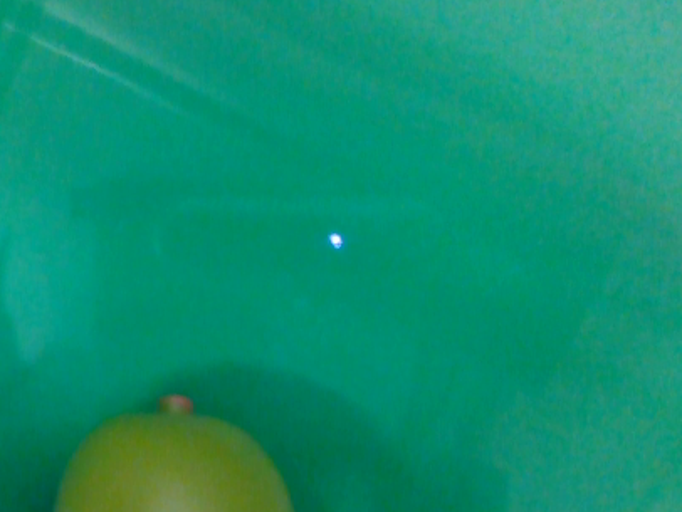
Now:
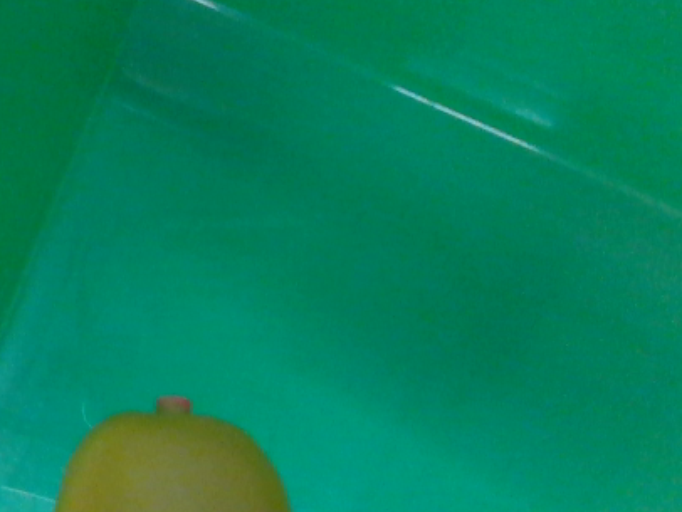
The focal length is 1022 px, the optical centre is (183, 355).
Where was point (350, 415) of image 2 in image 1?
[619, 420]
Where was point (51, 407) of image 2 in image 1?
[2, 396]
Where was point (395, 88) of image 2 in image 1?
out of view
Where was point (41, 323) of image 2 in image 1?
out of view
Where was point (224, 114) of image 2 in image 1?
out of view
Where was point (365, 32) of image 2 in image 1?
out of view
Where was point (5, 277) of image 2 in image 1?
out of view
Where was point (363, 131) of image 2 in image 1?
out of view
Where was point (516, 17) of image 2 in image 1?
out of view
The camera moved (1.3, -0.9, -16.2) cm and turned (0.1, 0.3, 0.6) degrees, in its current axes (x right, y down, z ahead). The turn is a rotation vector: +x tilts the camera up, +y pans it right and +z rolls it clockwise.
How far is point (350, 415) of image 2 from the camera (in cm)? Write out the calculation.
Same point in image 1: (619, 420)
Lens distortion: small
Corrected for the turn = (619, 420) rotated by (-0.1, -0.3, -0.6) degrees = (613, 417)
Shift in x = 613 - 350 = 263 px
Pixels from centre = 613 - 183 = 430 px
Depth = (focal length · move right - pixels from centre · move ahead) / shift = (1022 · 1.3 - 430 · (-16.2)) / 263 = (1328.6 - (-6966)) / 263 = 8294.6 / 263 = 31.5 cm
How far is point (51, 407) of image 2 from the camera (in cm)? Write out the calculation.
Same point in image 1: (2, 396)
Lens distortion: small
Corrected for the turn = (2, 396) rotated by (-0.1, -0.3, -0.6) degrees = (-3, 400)
Shift in x = -3 - 51 = -54 px
Pixels from centre = -3 - 183 = -186 px
Depth = (focal length · move right - pixels from centre · move ahead) / shift = (1022 · 1.3 - (-186) · (-16.2)) / (-54) = (1328.6 - 3013.2) / (-54) = -1684.6 / (-54) = 31.2 cm
